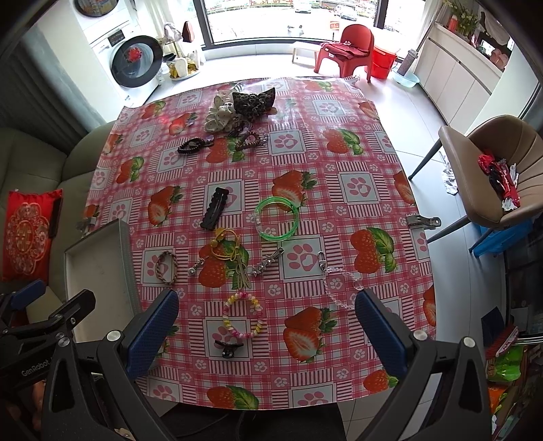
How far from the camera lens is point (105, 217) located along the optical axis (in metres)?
0.39

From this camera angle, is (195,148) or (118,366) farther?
(195,148)

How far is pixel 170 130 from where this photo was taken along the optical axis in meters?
0.46

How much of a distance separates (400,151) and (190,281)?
1.37m

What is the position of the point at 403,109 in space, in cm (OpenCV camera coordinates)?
(112.9, -100.6, 121.6)

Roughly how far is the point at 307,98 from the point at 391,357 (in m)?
0.57

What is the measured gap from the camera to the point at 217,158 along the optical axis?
411 mm

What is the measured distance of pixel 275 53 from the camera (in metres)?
1.61

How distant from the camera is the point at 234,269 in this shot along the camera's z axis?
330mm

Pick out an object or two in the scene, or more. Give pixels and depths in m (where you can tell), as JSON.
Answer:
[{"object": "empty grey tray", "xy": [98, 267], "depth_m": 0.341}, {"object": "black hair clip", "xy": [214, 208], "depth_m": 0.367}, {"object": "pastel bead bracelet", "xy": [243, 315]}, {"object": "braided brown bracelet", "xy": [166, 266]}, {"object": "beige chair", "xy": [463, 174]}, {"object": "clear crystal chain", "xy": [334, 281]}]

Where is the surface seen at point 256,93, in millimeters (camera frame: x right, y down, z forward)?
(-27, -385, 489)

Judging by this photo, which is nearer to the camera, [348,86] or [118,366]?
[118,366]

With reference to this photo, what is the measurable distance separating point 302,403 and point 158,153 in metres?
0.60

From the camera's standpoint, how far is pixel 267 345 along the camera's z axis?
0.29m

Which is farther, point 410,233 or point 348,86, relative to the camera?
point 348,86

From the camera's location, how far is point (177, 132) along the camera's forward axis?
457 millimetres

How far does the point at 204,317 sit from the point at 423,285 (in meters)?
0.39

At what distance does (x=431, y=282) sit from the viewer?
0.29m
